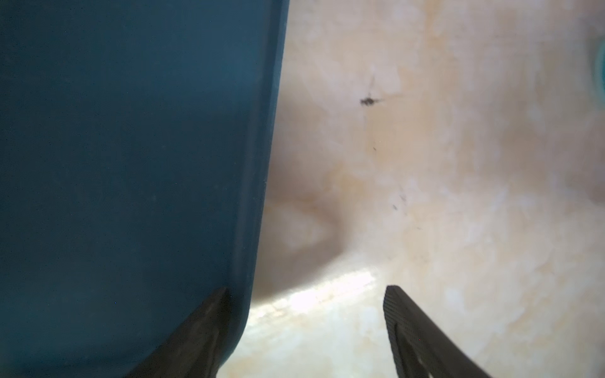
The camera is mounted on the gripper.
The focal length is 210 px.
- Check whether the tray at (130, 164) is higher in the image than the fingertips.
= yes
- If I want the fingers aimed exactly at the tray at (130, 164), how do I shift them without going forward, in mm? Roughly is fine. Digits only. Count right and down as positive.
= (-68, -55)
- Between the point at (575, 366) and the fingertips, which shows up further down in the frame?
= the point at (575, 366)
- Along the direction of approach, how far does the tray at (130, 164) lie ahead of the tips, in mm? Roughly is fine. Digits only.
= 17
